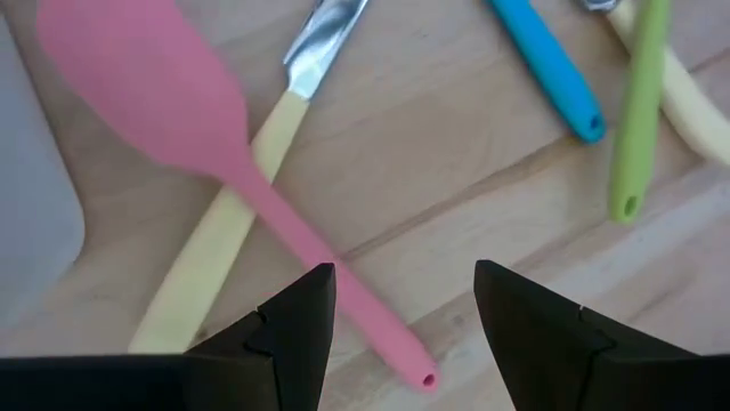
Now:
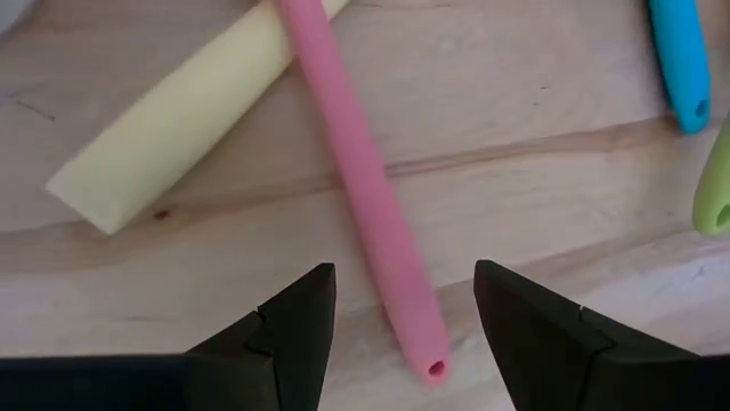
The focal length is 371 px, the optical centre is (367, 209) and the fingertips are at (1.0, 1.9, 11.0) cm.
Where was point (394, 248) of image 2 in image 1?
[367, 311]
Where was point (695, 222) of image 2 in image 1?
[610, 213]
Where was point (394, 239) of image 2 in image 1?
[366, 305]
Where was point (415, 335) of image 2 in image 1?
[404, 359]
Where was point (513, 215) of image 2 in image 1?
[461, 250]
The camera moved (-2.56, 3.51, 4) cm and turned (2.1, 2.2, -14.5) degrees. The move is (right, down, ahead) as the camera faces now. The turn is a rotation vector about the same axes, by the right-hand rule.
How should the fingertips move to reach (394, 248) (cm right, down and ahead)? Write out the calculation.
Same point in image 1: (367, 311)
Lens distortion: small
With the camera's turn undone = (367, 311) rotated by (-2.1, -2.2, 14.5) degrees = (325, 321)
Shift in y = 321 - 248 = 73 px
Pixels from centre = 321 - 209 = 112 px
Depth = (focal length · move down - pixels from centre · move ahead) / shift = (371 · 3.51 - 112 · 4) / 73 = (1302.21 - 448) / 73 = 854.21 / 73 = 11.7 cm
Right of the camera = (x - centre x) · depth / focal length = (394 - 367) · 11.7 / 371 = 0.9 cm
Down from the camera = (y - centre y) · depth / focal length = (248 - 209) · 11.7 / 371 = 1.2 cm
From the fingertips = (right, down, depth) - fingertips = (0.9, 1.2, 11.7) - (1.0, 1.9, 11.0) = (-0.1, -0.7, 0.7) cm
Between the fingers? maybe
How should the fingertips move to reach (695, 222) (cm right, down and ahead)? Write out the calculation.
Same point in image 1: (610, 213)
Lens distortion: small
With the camera's turn undone = (610, 213) rotated by (-2.1, -2.2, 14.5) degrees = (581, 284)
Shift in x = 581 - 695 = -114 px
Pixels from centre = 581 - 367 = 214 px
Depth = (focal length · move right - pixels from centre · move ahead) / shift = (371 · (-2.56) - 214 · 4) / (-114) = (-949.76 - 856) / (-114) = -1805.76 / (-114) = 15.8 cm
Right of the camera ≈ 14.2 cm
Down from the camera ≈ 0.6 cm
From the fingertips = (right, down, depth) - fingertips = (14.2, 0.6, 15.8) - (1.0, 1.9, 11.0) = (13.2, -1.3, 4.8) cm
Between the fingers? no
